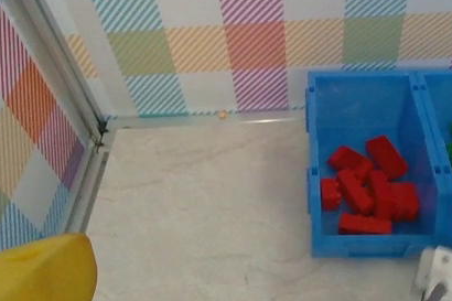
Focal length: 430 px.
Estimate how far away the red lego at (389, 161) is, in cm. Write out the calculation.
Physical size ~ 6.7 cm
Edges: (372, 139), (401, 176)
Size in the image = sqrt((401 - 372)**2 + (176 - 139)**2) = 47 px
Depth = focal length * physical size / size in the image = 430 * 6.7 / 47 = 61.3 cm
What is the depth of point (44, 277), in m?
0.075
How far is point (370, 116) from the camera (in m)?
0.657
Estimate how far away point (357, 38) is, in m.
0.653
